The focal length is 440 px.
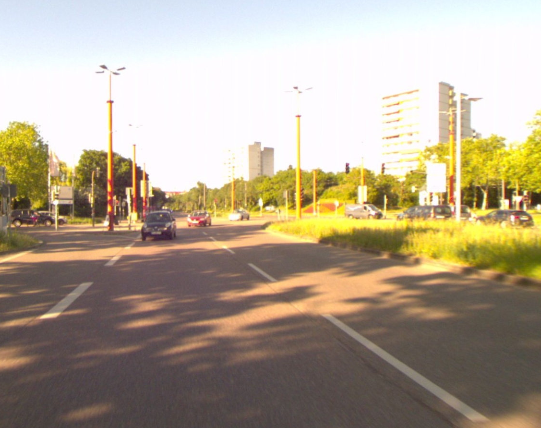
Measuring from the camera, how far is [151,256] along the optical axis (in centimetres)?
1515

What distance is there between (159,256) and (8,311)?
8366mm

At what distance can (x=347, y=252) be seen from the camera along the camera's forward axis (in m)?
15.3

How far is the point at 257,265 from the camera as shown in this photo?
1256 cm

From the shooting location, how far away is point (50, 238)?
2442 cm

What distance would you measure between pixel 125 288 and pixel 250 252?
726 cm

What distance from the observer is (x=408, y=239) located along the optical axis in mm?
13736

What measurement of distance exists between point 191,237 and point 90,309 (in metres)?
17.1

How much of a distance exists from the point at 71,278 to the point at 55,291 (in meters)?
1.74

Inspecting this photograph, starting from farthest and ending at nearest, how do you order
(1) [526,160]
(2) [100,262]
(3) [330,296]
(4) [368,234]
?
(1) [526,160], (4) [368,234], (2) [100,262], (3) [330,296]

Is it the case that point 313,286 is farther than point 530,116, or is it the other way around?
point 530,116

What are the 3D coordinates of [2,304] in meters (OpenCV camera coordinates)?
(-5.10, 1.73, 7.33)

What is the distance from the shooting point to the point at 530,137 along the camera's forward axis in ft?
233

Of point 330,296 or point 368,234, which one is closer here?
point 330,296

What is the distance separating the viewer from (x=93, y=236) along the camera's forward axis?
2633 cm

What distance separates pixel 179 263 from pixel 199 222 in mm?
26750

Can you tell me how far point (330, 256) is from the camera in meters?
14.5

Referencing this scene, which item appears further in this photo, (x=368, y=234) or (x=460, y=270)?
(x=368, y=234)

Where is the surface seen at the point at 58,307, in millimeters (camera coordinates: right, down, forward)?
(-3840, 1693, 7196)

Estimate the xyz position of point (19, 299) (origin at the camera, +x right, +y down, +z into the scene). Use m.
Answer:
(-5.05, 1.71, 7.81)

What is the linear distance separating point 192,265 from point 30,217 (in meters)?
33.6

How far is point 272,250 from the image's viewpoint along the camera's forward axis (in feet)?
53.8

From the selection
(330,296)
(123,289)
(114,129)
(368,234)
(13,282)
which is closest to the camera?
(330,296)
